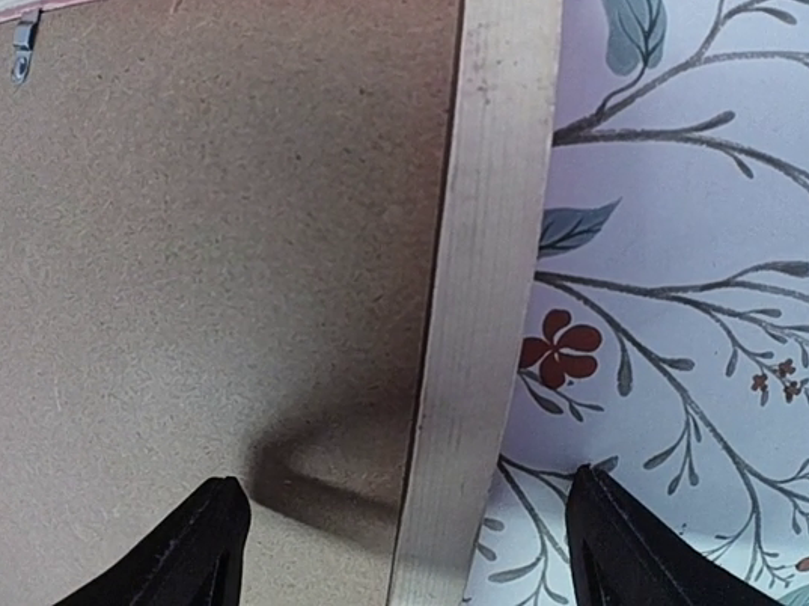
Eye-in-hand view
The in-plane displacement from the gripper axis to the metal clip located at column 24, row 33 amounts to 10.3 cm to the left and 9.3 cm up.
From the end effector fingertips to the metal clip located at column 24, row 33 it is 15.1 cm.
